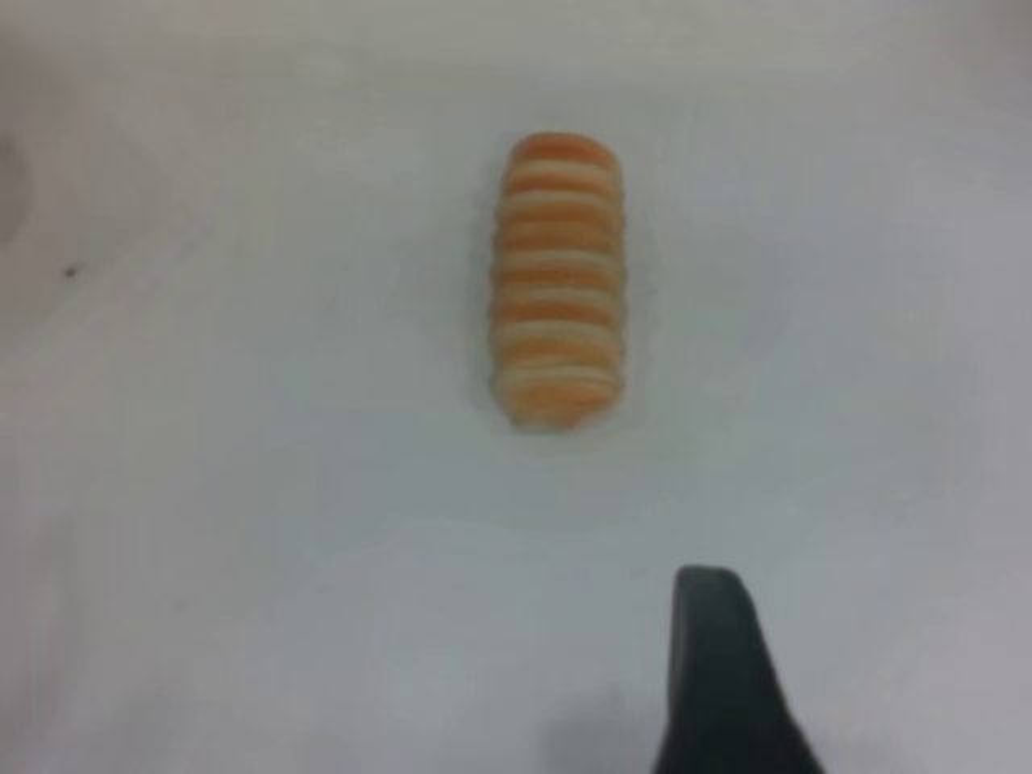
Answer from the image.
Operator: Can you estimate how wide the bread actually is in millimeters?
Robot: 61 millimetres
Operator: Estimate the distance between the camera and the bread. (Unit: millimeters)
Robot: 439 millimetres
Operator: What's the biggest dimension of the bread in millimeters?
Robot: 141 millimetres
